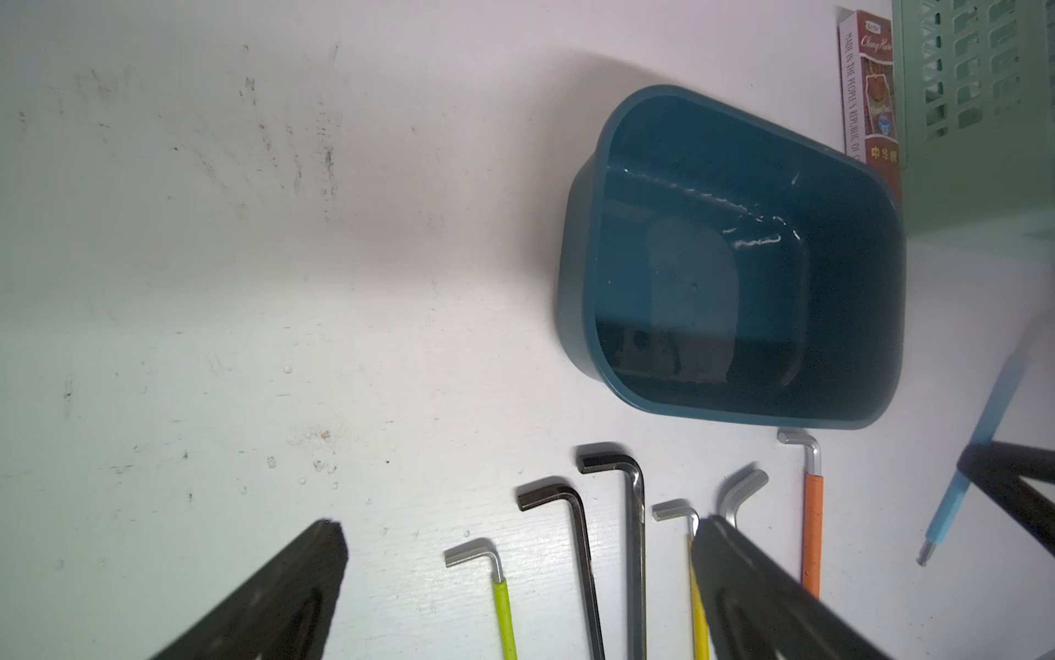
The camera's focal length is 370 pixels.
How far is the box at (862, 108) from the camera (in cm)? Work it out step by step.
Actual size ≈ 4.9 cm
Endpoints: (843, 110), (895, 107)
Size in the image = sqrt((895 - 843)^2 + (110 - 107)^2) = 52 px
Depth = focal length * actual size / size in the image = 370 * 4.9 / 52 = 34.9 cm
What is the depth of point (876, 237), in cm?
26.5
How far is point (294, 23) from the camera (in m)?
0.202
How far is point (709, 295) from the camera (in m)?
0.280
